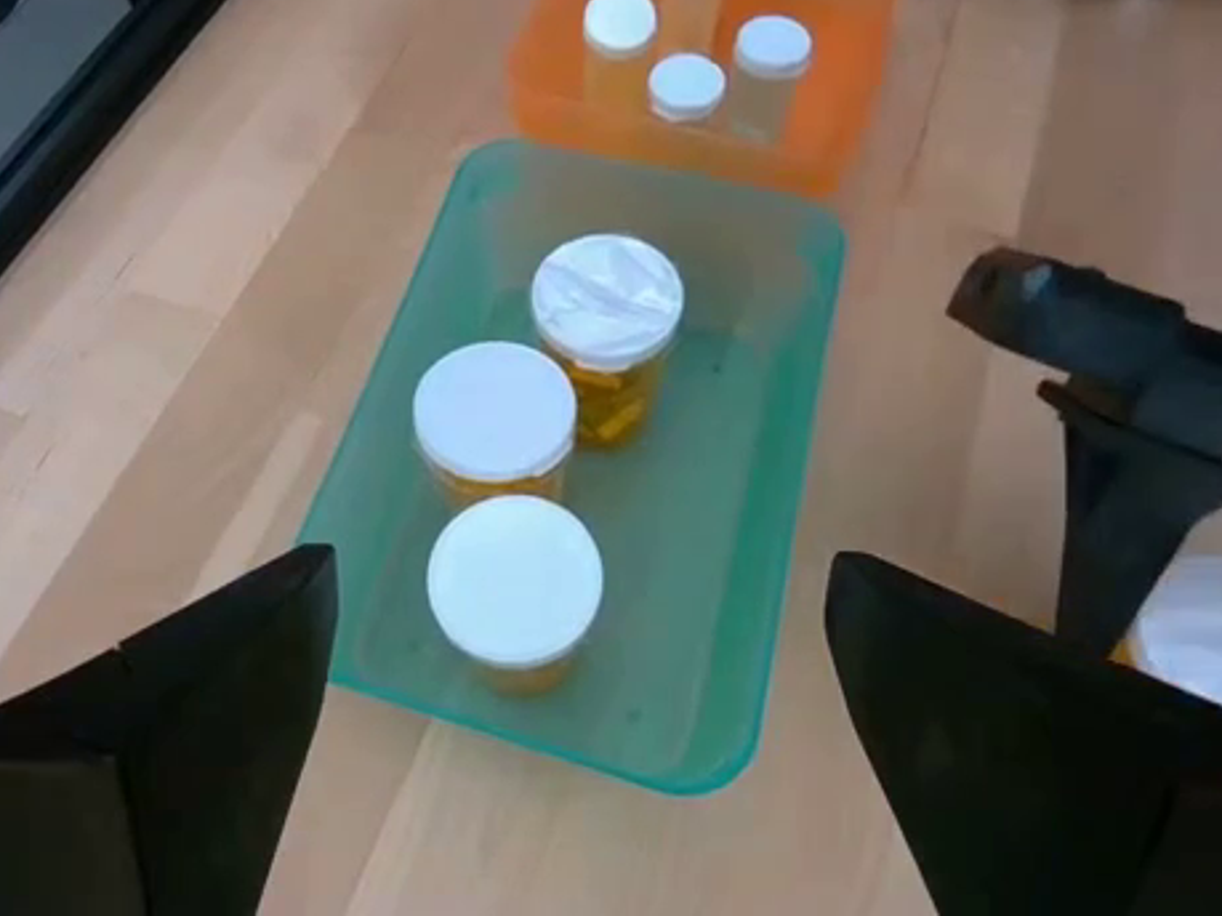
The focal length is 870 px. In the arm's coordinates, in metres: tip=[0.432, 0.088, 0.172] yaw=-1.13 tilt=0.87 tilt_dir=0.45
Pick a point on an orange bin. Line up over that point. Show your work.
Orange bin: pixel (637, 134)
Spot straight below the gripper: (551, 795)
Offset right in the image ≈ 0.035 m
Offset up in the image ≈ 0.208 m
Image right, in the arm's axes = (cos(yaw), sin(yaw)) = (cos(-1.13), sin(-1.13)) = (0.427, -0.904)
Image up, in the arm's axes = (-sin(yaw), cos(yaw)) = (0.904, 0.427)
Move = offset right · image right + offset up · image up = 0.035 · (0.427, -0.904) + 0.208 · (0.904, 0.427) = (0.203, 0.057) m
Goal = tip + move = (0.432, 0.088) + (0.203, 0.057) = (0.635, 0.145) m
Distance to move = √(0.203² + 0.057²) = 0.211 m
Lined up before the move (within 0.02 m)? 0.211 ≥ 0.02, so no
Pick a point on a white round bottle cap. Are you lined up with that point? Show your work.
White round bottle cap: pixel (493, 395)
Spot straight below the gripper: (551, 795)
Offset right in the image ≈ -0.015 m
Offset up in the image ≈ 0.095 m
Image right, in the arm's axes = (cos(yaw), sin(yaw)) = (cos(-1.13), sin(-1.13)) = (0.427, -0.904)
Image up, in the arm's axes = (-sin(yaw), cos(yaw)) = (0.904, 0.427)
Move = offset right · image right + offset up · image up = -0.015 · (0.427, -0.904) + 0.095 · (0.904, 0.427) = (0.079, 0.054) m
Goal = tip + move = (0.432, 0.088) + (0.079, 0.054) = (0.511, 0.142) m
Distance to move = √(0.079² + 0.054²) = 0.096 m
Lined up (within 0.02 m)? 0.096 ≥ 0.02, so no
